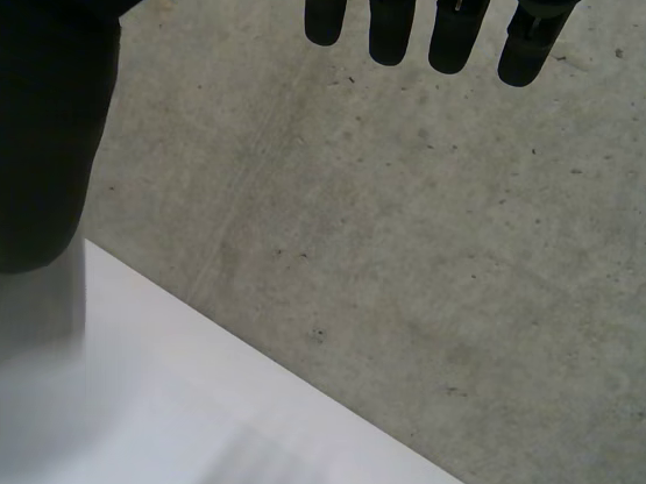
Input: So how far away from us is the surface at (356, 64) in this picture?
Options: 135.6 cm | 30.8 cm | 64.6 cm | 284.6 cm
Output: 64.6 cm
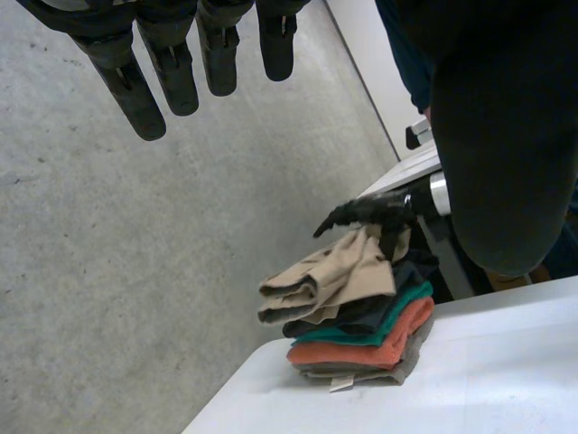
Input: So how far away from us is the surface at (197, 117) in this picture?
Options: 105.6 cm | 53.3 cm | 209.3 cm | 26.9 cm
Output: 105.6 cm
